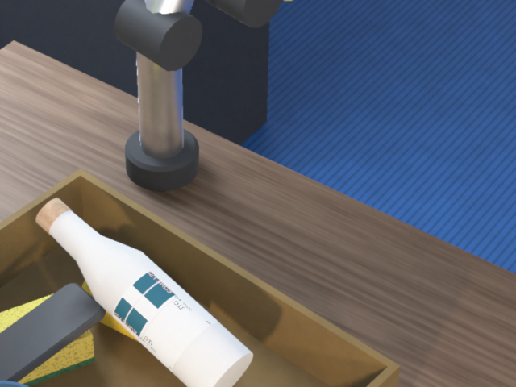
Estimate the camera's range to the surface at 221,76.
2.82 m.

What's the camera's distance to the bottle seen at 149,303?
1.32 m.

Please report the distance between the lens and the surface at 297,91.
3.14 m.

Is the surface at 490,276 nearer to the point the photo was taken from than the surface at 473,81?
Yes.

